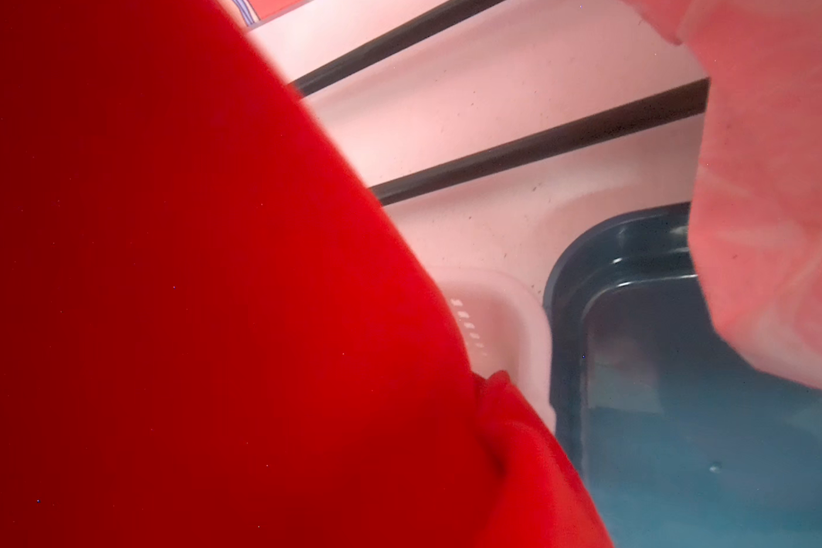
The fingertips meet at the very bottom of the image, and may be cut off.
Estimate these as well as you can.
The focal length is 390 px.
(1) Is the separation between the blue tray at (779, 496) and the tool tip below 120 mm? (yes/no)
Solution: No
